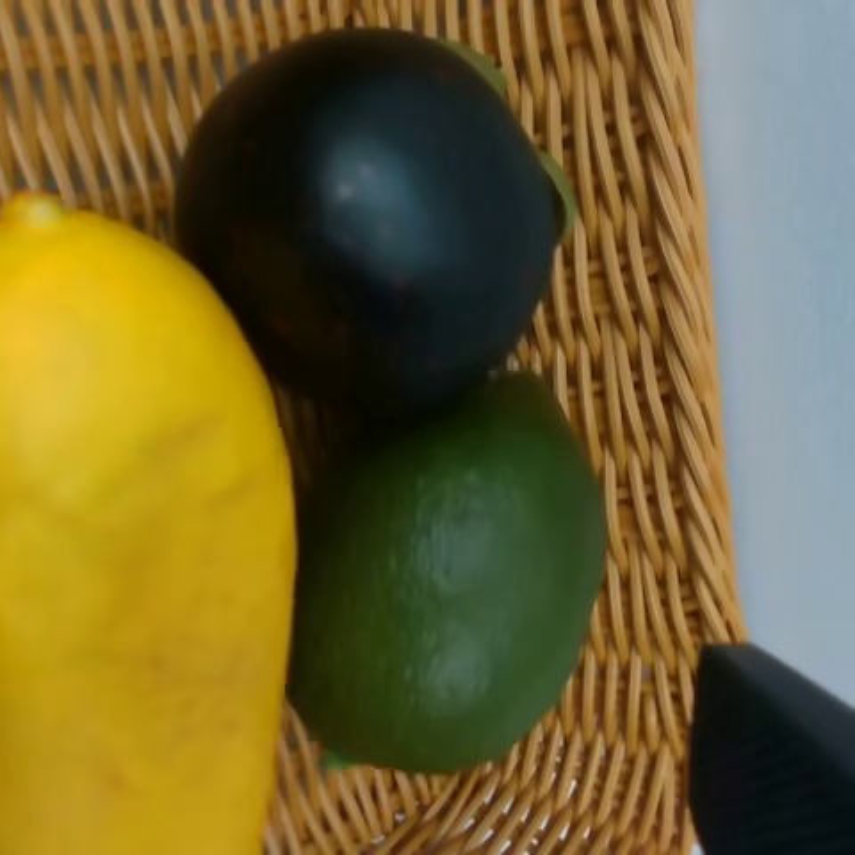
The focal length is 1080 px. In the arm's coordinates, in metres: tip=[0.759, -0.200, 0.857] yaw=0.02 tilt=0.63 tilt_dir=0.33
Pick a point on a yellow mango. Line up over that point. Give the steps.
Yellow mango: at (81, 535)
Spot straight below the gripper: (182, 623)
Offset right in the picture ~ -0.014 m
Offset up in the picture ~ 0.014 m
Picture right, in the arm's axes = (cos(yaw), sin(yaw)) = (cos(0.02), sin(0.02)) = (1.000, 0.020)
Picture up, in the arm's axes = (-sin(yaw), cos(yaw)) = (-0.020, 1.000)
Move = offset right * picture right + offset up * picture up = -0.014 * (1.000, 0.020) + 0.014 * (-0.020, 1.000) = (-0.014, 0.014) m
New position = tip + move = (0.759, -0.200) + (-0.014, 0.014) = (0.745, -0.186) m
Length of the move = sqrt((-0.014)**2 + 0.014**2) = 0.01980 m
Lined up before moving (within 0.02 m)? 0.01980 < 0.02, so yes
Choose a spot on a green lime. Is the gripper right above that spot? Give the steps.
Green lime: at (449, 570)
Spot straight below the gripper: (182, 623)
Offset right in the picture ~ 0.053 m
Offset up in the picture ~ -0.005 m, after correcting for the viewing angle (in raw pixels, the point is above the landing spot)
Picture right, in the arm's axes = (cos(yaw), sin(yaw)) = (cos(0.02), sin(0.02)) = (1.000, 0.020)
Picture up, in the arm's axes = (-sin(yaw), cos(yaw)) = (-0.020, 1.000)
Move = offset right * picture right + offset up * picture up = 0.053 * (1.000, 0.020) + (-0.005) * (-0.020, 1.000) = (0.053, -0.004) m
New position = tip + move = (0.759, -0.200) + (0.053, -0.004) = (0.812, -0.204) m
Length of the move = sqrt(0.053**2 + (-0.004)**2) = 0.053 m
Lined up (within 0.02 m)? 0.053 >= 0.02, so no
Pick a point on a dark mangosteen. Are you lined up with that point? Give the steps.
Dark mangosteen: at (366, 196)
Spot straight below the gripper: (182, 623)
Offset right in the picture ~ 0.028 m
Offset up in the picture ~ 0.054 m
Picture right, in the arm's axes = (cos(yaw), sin(yaw)) = (cos(0.02), sin(0.02)) = (1.000, 0.020)
Picture up, in the arm's axes = (-sin(yaw), cos(yaw)) = (-0.020, 1.000)
Move = offset right * picture right + offset up * picture up = 0.028 * (1.000, 0.020) + 0.054 * (-0.020, 1.000) = (0.027, 0.055) m
New position = tip + move = (0.759, -0.200) + (0.027, 0.055) = (0.786, -0.145) m
Length of the move = sqrt(0.027**2 + 0.055**2) = 0.061 m
Lined up (within 0.02 m)? 0.061 >= 0.02, so no
